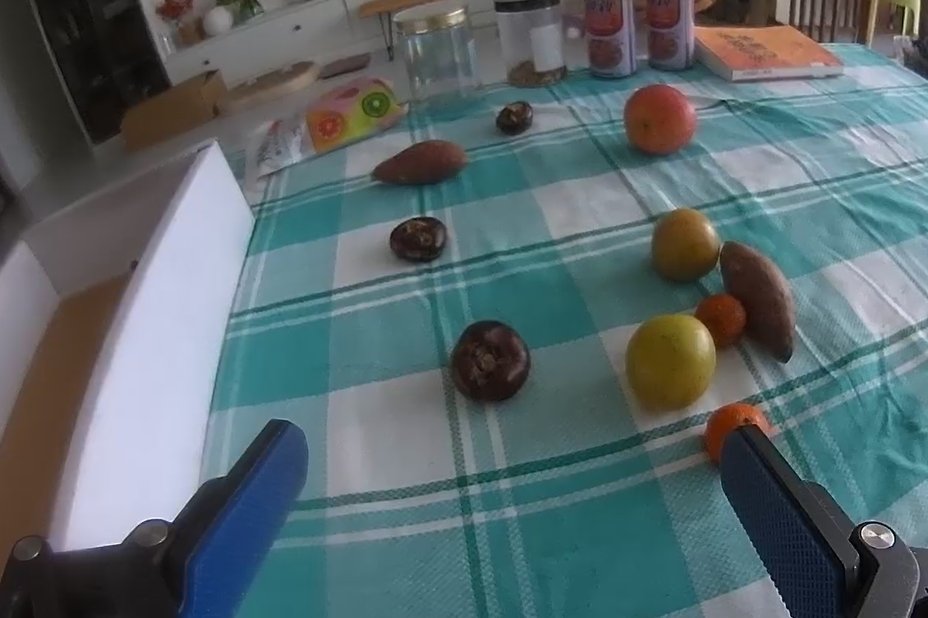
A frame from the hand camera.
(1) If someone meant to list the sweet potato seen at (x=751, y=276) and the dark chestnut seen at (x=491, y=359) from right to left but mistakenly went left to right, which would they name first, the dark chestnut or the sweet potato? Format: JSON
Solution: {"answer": "the dark chestnut"}
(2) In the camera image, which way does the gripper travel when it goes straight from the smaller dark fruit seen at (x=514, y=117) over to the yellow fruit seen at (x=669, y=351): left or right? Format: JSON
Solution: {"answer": "right"}
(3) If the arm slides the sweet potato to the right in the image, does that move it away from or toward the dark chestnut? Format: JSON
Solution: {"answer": "away from"}
